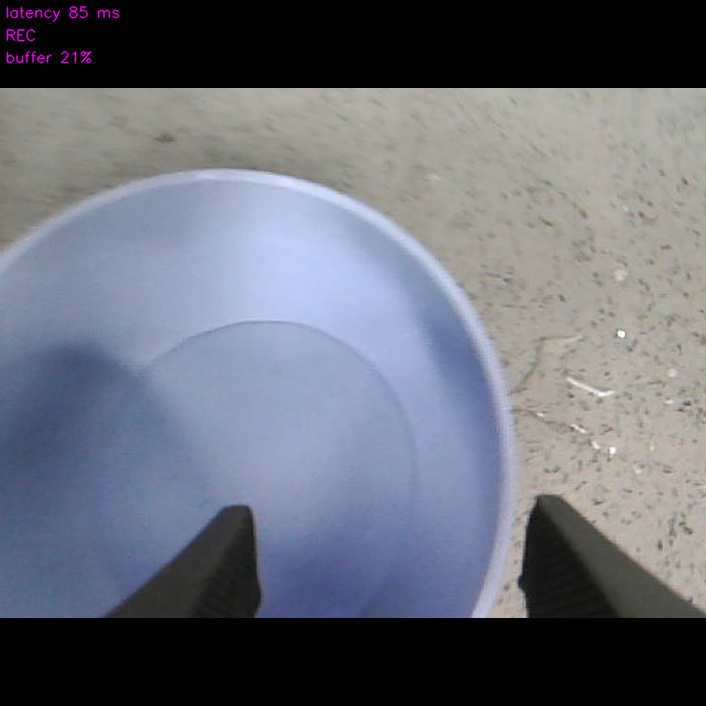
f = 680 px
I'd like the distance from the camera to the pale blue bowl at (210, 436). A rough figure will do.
23 centimetres
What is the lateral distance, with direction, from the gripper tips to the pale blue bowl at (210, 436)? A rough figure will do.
Left: 6 centimetres
